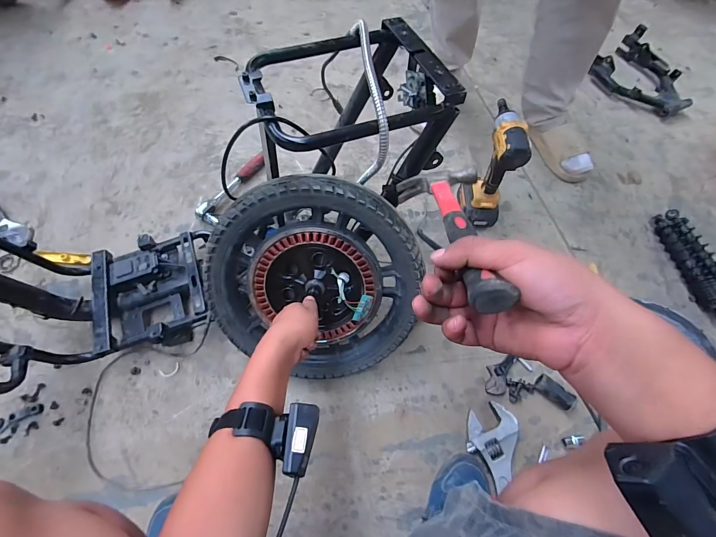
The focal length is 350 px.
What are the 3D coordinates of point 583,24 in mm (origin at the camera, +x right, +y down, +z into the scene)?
(482, -521, 744)

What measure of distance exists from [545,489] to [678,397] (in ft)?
0.542

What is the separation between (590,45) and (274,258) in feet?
2.769

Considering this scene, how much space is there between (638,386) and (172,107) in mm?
1218

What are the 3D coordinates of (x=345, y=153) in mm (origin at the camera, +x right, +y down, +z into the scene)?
(-35, -318, 963)

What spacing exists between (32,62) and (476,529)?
1.632 metres

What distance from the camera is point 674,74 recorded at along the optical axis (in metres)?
1.090

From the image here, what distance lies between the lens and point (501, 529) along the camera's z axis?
30.0cm

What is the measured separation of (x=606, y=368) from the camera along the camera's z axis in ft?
0.696

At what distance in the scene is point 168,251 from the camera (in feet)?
2.554

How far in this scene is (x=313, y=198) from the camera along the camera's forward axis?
53.0 cm

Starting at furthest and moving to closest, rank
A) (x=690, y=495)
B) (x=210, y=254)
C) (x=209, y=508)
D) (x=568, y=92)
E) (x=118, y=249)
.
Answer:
(x=568, y=92)
(x=118, y=249)
(x=210, y=254)
(x=209, y=508)
(x=690, y=495)

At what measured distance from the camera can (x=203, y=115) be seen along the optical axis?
1.047 meters

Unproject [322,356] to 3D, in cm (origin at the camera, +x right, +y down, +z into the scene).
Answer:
(-6.7, 16.9, 66.6)

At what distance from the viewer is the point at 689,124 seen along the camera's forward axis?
1.036m

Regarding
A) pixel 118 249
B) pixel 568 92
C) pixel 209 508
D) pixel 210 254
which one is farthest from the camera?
pixel 568 92

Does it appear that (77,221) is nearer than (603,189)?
Yes

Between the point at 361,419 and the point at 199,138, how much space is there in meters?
0.894

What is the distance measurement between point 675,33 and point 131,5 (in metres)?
1.947

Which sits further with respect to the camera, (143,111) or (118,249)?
(143,111)

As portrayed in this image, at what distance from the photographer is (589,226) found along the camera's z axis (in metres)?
0.898

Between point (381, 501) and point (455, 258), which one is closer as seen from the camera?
point (455, 258)

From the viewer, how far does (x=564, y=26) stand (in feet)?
2.502
